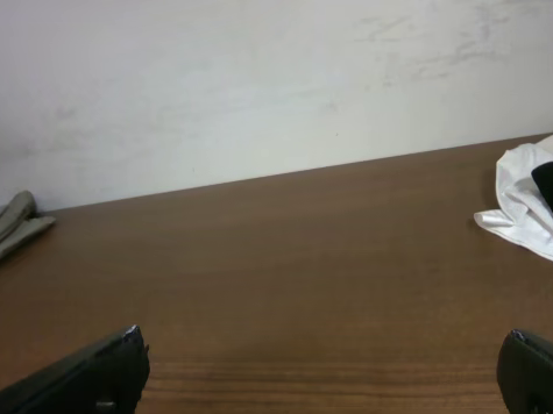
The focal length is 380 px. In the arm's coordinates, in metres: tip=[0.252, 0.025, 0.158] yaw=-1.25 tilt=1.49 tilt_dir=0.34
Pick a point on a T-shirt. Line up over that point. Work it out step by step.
T-shirt: at (536, 215)
Going straight down, the gripper lands: below the image
Gap right in the image ≈ 0.189 m
Gap up in the image ≈ 0.277 m
Image right, in the arm's axes = (cos(yaw), sin(yaw)) = (cos(-1.25), sin(-1.25)) = (0.315, -0.949)
Image up, in the arm's axes = (-sin(yaw), cos(yaw)) = (0.949, 0.315)
Move = gap right × image right + gap up × image up = 0.189 × (0.315, -0.949) + 0.277 × (0.949, 0.315) = (0.322, -0.092) m
Target = tip + move = (0.252, 0.025) + (0.322, -0.092) = (0.574, -0.067) m
Length of the move = √(0.322² + (-0.092)²) = 0.335 m
Lined up already (within 0.02 m)? 0.335 ≥ 0.02, so no
